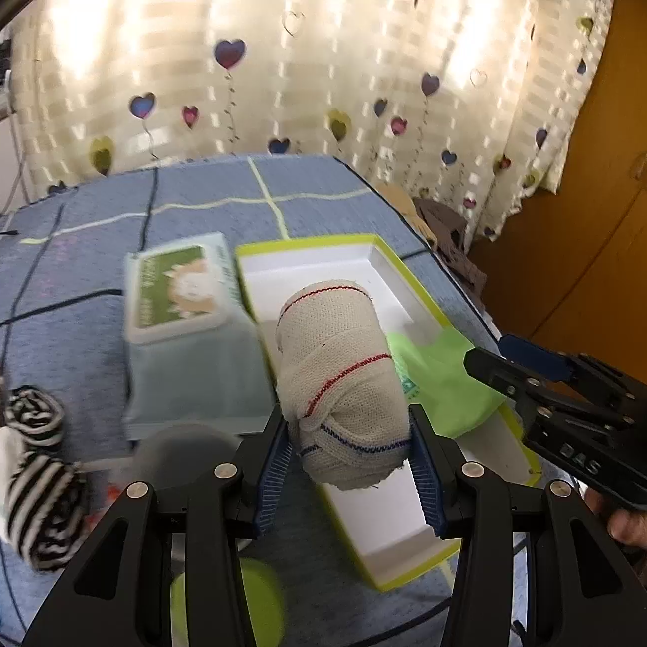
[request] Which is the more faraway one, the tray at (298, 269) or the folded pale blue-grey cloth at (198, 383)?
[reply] the tray
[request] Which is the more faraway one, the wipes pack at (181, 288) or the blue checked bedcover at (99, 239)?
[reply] the blue checked bedcover
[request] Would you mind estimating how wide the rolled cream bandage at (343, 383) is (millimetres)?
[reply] 44 mm
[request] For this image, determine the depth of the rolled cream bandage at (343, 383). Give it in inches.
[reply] 3.9 in
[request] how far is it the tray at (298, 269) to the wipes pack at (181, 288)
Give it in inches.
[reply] 5.8 in
